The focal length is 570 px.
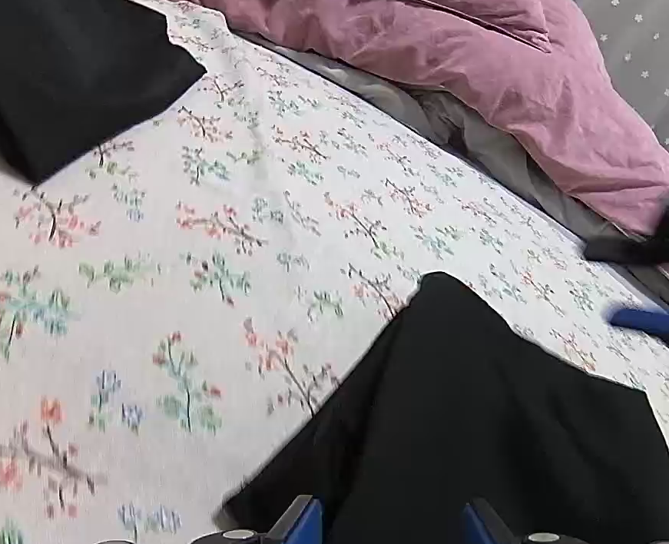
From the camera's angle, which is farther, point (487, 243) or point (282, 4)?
point (282, 4)

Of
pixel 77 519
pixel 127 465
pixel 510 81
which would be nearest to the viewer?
pixel 77 519

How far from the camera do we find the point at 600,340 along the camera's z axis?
510 millimetres

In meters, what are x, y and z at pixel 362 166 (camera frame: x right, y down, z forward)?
(0.025, -0.099, 0.526)

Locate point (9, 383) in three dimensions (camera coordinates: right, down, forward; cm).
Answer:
(-12.2, 3.5, 18.6)

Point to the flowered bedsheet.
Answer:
(51, 331)

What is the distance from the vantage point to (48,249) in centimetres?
24.9

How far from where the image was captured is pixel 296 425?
24.4 centimetres

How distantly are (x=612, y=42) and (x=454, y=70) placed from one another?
1.868 m

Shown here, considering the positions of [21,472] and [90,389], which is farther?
[90,389]

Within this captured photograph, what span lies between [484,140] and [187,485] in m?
0.698

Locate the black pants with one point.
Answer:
(473, 439)

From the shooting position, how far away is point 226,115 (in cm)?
46.5

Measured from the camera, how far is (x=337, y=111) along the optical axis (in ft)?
2.016

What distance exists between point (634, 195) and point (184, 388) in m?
0.779

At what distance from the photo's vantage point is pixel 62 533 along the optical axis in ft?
0.502

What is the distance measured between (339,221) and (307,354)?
5.91 inches

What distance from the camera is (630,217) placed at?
78.5 centimetres

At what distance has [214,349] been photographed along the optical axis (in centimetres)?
25.7
